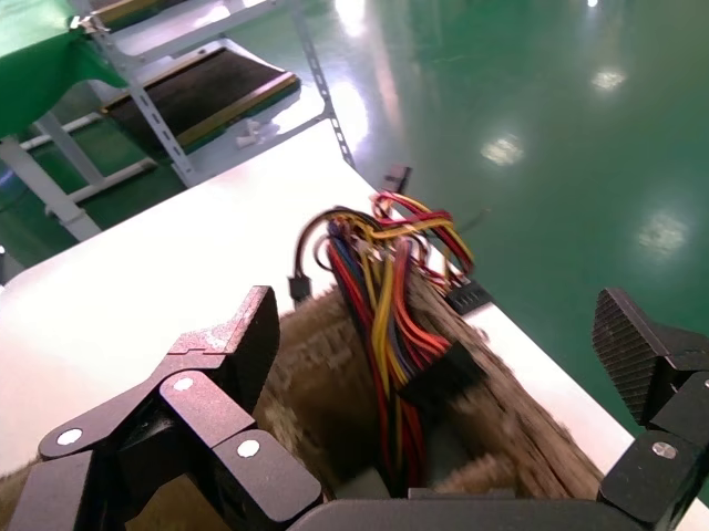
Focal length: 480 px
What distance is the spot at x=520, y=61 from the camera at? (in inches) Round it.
90
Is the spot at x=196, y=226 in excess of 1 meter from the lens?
no
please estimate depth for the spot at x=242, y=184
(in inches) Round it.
34
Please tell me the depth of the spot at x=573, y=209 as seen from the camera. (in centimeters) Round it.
152
